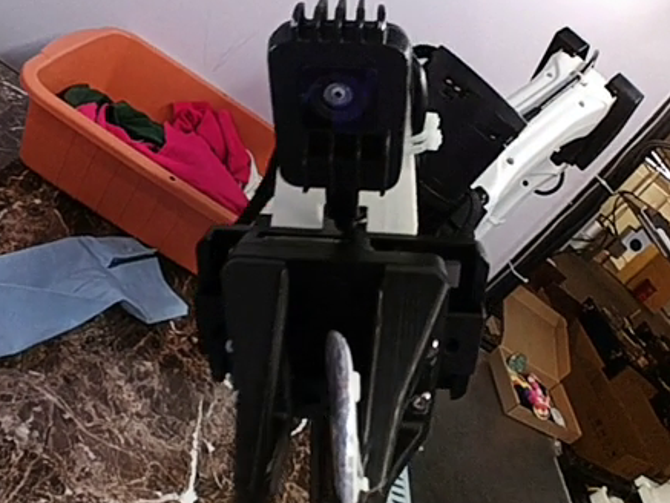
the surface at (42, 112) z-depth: 43cm
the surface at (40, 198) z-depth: 47cm
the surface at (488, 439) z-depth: 70cm
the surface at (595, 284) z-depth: 423cm
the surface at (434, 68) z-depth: 22cm
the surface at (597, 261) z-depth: 459cm
